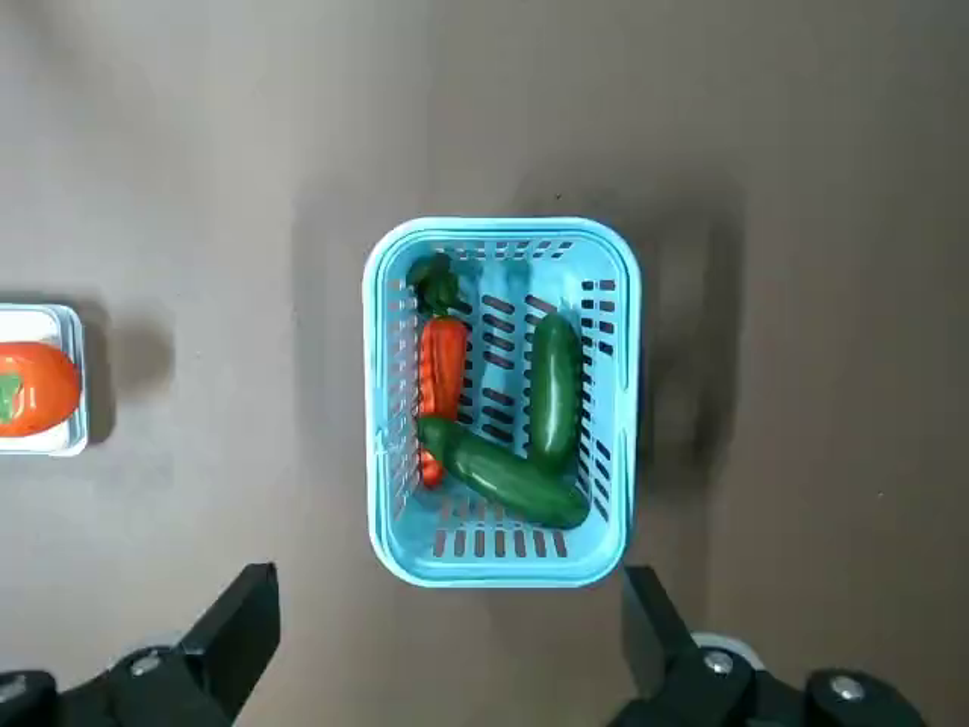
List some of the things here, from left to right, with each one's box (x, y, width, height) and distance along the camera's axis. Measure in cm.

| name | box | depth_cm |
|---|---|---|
| clear plastic tray | [0, 303, 89, 154] | 54.1 |
| orange bell pepper | [0, 342, 82, 96] | 48.6 |
| blue plastic basket | [363, 218, 279, 370] | 56.4 |
| green cucumber | [418, 415, 171, 114] | 50.8 |
| orange bell pepper | [418, 317, 50, 172] | 53.6 |
| green cucumber | [528, 312, 53, 161] | 54.0 |

